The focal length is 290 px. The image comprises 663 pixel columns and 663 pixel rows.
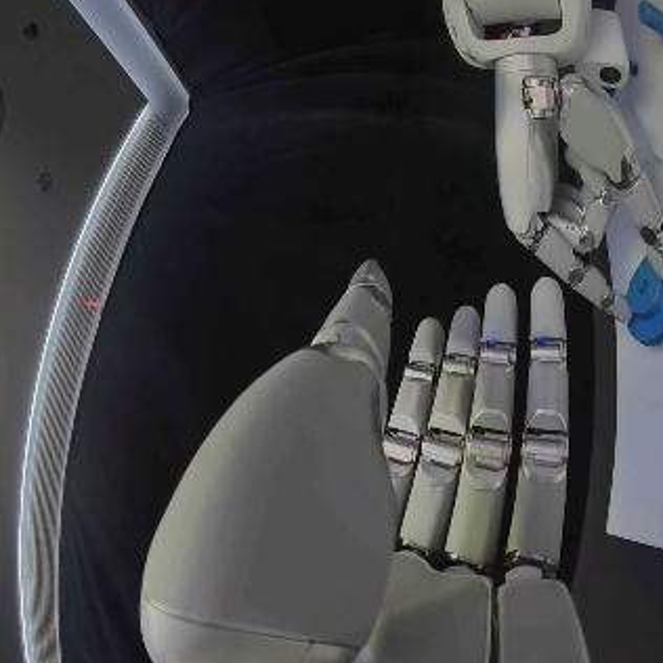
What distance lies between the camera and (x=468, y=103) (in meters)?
0.735

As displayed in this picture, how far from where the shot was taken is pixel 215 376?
724 millimetres

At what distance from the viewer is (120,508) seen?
72.7 cm

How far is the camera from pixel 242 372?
0.697 meters

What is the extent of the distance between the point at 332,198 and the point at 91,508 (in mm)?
1223

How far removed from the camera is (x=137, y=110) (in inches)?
48.05

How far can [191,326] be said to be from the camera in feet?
2.663

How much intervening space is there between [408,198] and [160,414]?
33.22 inches

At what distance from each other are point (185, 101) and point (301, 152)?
1.073m

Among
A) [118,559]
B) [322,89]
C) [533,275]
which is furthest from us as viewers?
[322,89]

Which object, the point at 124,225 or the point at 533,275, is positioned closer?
the point at 533,275

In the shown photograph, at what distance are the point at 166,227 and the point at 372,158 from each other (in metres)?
0.816

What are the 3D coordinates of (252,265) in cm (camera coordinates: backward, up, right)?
(-79.1, 15.1, -21.9)

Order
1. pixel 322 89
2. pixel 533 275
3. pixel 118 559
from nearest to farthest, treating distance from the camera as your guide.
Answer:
pixel 533 275
pixel 118 559
pixel 322 89

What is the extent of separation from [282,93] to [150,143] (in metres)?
0.794

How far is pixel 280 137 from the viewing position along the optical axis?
0.943m

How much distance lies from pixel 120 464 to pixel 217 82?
156.0 centimetres

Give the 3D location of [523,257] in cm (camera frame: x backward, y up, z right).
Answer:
(-55.6, 14.6, 42.5)

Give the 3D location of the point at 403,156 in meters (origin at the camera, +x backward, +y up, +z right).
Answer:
(-0.739, 0.392, 0.195)

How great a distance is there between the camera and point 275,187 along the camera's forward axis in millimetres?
859

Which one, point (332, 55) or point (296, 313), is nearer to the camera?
point (296, 313)

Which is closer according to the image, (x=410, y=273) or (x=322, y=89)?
(x=410, y=273)

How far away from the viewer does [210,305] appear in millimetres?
806
